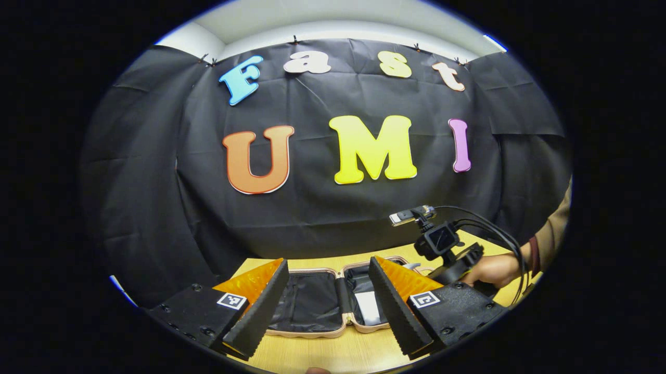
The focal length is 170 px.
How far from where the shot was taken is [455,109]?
57.5cm

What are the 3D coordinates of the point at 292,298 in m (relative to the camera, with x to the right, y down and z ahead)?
(-0.103, 0.318, 0.325)

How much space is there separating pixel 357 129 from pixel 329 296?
24.14 inches

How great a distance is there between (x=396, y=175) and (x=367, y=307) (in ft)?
1.646

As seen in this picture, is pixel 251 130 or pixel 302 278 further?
pixel 251 130

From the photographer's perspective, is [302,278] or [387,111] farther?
[387,111]

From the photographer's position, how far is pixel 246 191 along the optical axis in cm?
54.8

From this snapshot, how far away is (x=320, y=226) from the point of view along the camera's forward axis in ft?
1.875

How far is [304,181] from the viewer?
562mm

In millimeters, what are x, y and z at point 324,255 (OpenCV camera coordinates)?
(-31, 292, 592)

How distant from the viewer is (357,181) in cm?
57.0

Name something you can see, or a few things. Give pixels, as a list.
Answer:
- pale wall strip (333,31)

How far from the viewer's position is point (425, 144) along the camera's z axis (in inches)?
23.11

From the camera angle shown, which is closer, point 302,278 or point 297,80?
point 302,278

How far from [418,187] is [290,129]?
21.64 inches

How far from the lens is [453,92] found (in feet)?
1.837

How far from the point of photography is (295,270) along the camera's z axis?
421mm

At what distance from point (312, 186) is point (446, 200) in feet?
1.926
